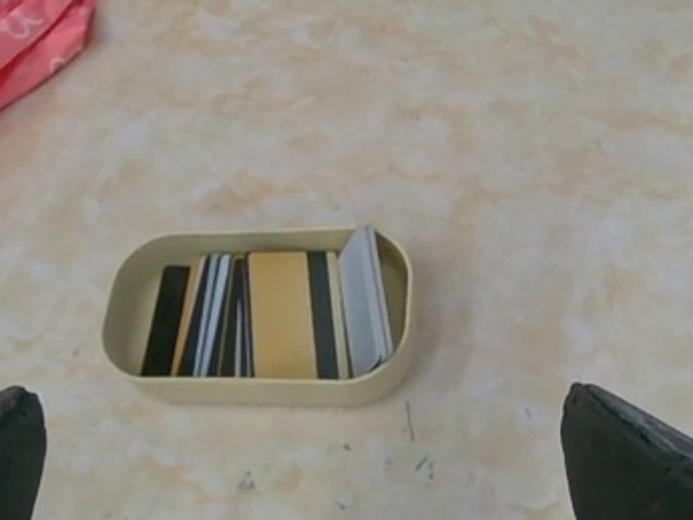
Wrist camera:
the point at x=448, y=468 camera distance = 19in
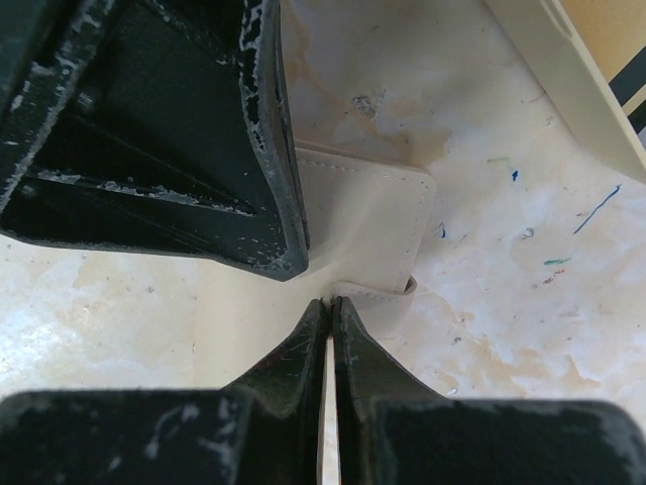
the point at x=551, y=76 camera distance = 5in
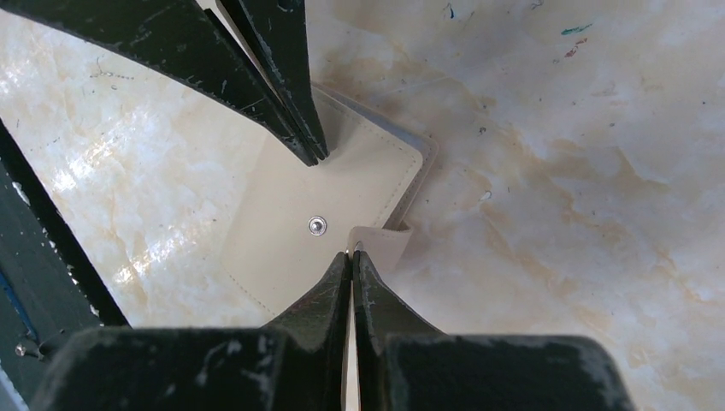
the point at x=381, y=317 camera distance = 3in
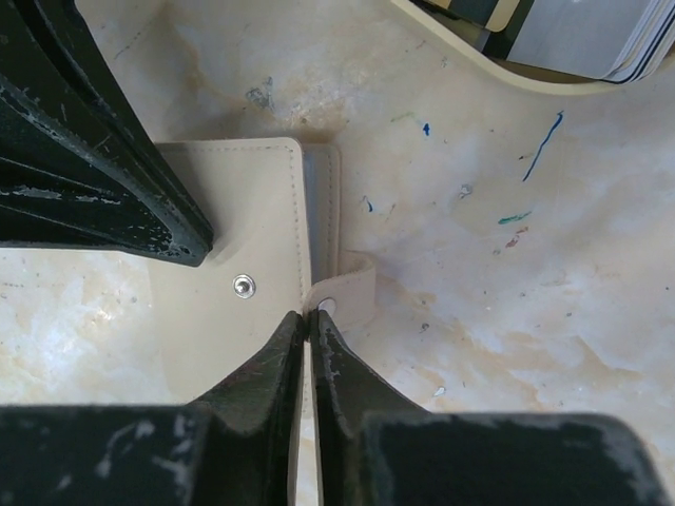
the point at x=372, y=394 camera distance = 3in
